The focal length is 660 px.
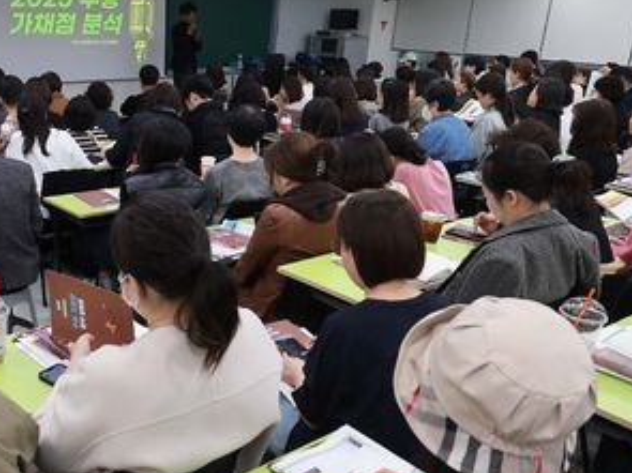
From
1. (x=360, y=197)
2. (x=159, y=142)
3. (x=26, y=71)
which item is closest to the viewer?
(x=360, y=197)

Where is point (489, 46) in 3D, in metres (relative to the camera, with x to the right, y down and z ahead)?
(3.41, -4.01, 14.80)

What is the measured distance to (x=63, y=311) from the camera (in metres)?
2.15

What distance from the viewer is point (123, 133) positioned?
5289 mm

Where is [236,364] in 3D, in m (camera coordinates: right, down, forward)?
(-0.21, 0.32, 1.68)

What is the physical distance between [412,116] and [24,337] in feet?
20.2

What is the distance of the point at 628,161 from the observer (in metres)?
5.79

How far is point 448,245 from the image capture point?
3856 mm

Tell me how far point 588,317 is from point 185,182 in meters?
2.13

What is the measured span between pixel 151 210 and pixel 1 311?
2.72ft

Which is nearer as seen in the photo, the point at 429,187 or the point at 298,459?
the point at 298,459

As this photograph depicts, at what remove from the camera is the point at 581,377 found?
109cm

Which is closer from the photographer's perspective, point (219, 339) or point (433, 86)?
point (219, 339)

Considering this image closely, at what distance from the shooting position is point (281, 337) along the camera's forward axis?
8.64 ft

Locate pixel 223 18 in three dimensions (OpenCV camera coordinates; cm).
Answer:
(-184, -432, 1277)

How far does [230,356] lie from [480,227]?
265cm

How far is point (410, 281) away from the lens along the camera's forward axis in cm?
212

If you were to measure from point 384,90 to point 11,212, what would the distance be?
12.3 feet

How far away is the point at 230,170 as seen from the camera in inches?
156

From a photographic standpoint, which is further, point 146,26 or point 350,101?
point 146,26

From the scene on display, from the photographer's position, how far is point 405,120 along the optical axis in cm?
625

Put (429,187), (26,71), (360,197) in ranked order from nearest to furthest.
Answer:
(360,197)
(429,187)
(26,71)

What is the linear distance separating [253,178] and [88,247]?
1211mm
